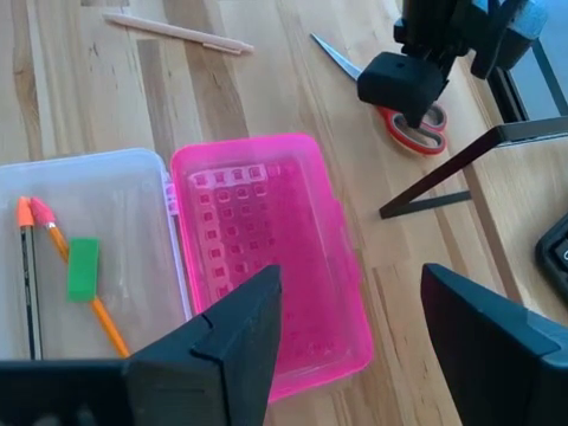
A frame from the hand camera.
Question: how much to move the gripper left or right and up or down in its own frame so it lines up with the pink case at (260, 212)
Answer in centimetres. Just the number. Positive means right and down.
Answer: (-6.7, 6.8)

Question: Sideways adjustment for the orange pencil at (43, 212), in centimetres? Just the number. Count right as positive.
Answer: -23.2

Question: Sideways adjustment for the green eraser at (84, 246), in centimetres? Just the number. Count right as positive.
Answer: -19.6

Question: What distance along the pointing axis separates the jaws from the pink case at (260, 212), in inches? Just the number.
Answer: 9.5

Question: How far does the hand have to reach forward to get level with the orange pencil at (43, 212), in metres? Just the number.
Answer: 0.188

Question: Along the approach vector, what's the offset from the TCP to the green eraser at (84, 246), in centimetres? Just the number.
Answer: 17.5

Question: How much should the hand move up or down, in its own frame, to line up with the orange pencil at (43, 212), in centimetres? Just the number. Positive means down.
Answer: 4.9

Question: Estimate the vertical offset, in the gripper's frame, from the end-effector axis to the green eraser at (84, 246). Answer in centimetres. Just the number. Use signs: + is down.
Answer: 7.3

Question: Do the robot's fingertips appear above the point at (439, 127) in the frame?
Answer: no

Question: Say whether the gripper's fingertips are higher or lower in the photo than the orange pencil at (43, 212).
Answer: lower

